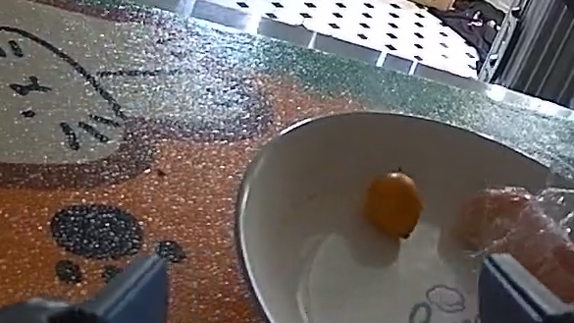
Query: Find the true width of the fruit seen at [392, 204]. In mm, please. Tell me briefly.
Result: About 26 millimeters.
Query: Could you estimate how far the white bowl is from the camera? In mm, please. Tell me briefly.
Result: Its depth is about 275 millimeters.
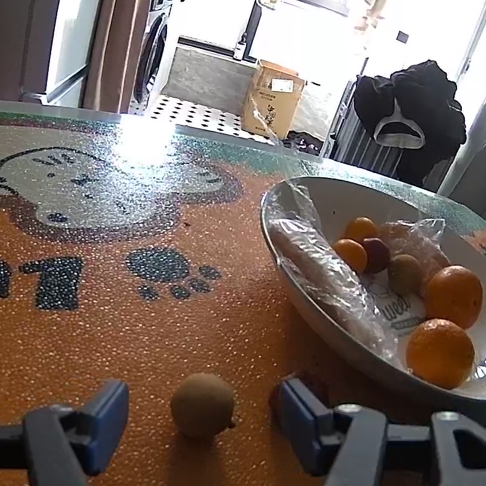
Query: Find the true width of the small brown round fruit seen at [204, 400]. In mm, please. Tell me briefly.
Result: About 24 millimeters.
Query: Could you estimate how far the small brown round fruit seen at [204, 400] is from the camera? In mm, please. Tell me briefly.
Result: Its depth is about 164 millimeters.
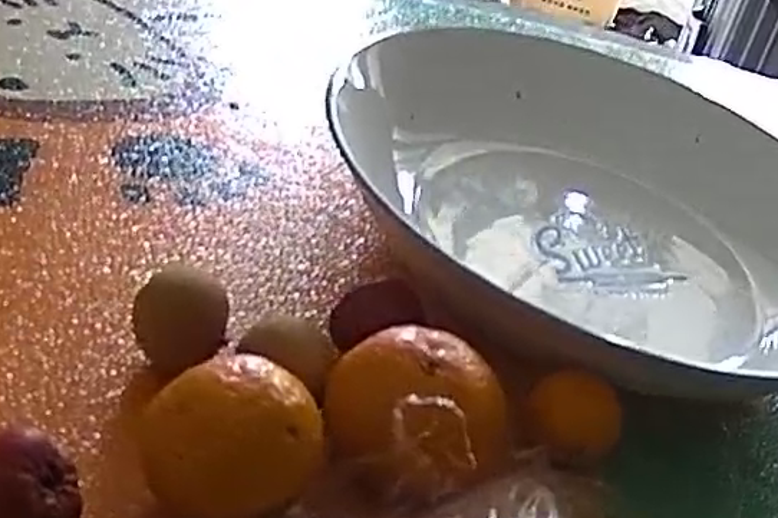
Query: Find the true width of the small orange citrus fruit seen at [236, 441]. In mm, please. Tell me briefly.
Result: About 39 millimeters.
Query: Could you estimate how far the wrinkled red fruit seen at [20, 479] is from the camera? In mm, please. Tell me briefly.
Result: Its depth is about 192 millimeters.
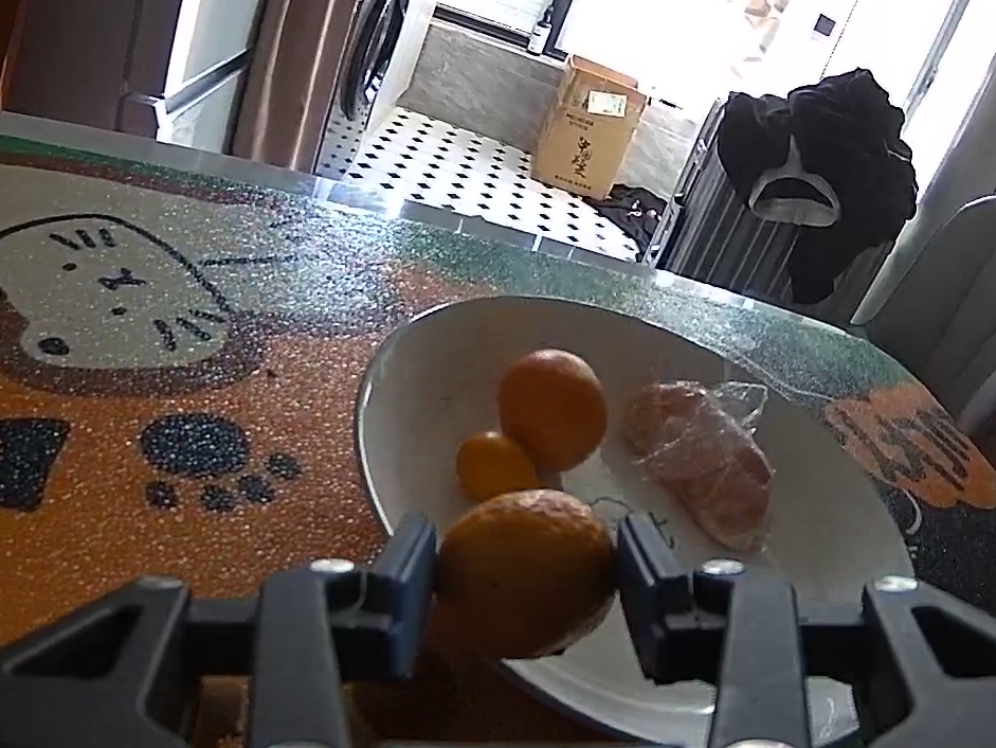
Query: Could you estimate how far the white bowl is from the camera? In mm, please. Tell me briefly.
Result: Its depth is about 268 millimeters.
